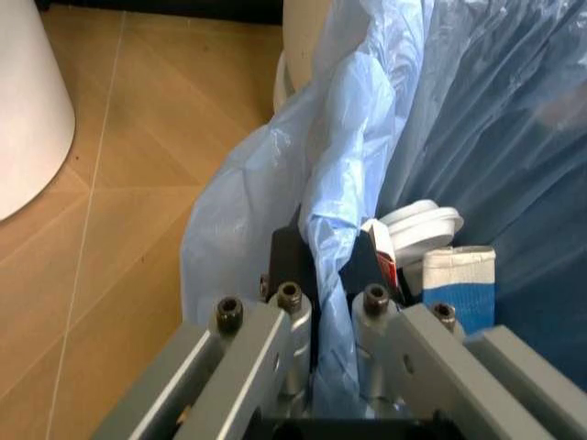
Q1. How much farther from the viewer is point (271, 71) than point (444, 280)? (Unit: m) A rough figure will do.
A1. 0.55 m

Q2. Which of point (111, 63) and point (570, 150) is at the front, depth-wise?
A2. point (570, 150)

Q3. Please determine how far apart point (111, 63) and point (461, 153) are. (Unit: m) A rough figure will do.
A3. 0.73 m

